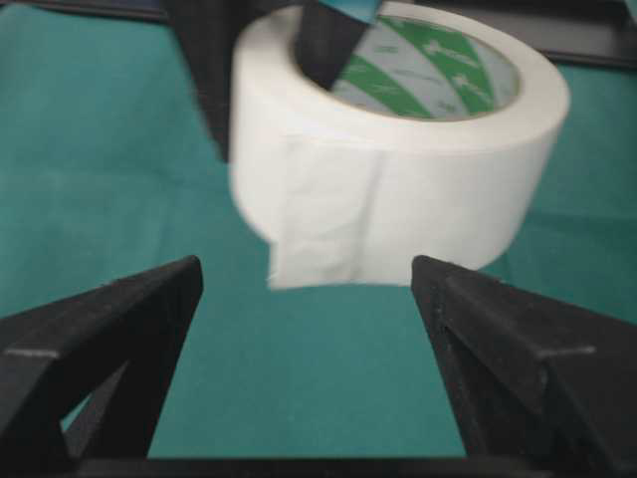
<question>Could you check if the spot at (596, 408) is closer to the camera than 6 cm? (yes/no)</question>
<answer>no</answer>
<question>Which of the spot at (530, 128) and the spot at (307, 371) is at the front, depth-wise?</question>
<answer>spot at (530, 128)</answer>
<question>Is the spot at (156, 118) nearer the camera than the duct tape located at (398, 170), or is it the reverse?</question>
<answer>duct tape located at (398, 170)</answer>
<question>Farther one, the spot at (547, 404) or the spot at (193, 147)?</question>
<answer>spot at (193, 147)</answer>
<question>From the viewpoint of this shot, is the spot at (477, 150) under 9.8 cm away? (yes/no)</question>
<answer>no</answer>
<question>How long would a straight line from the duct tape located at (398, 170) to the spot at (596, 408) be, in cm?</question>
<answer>14.0</answer>
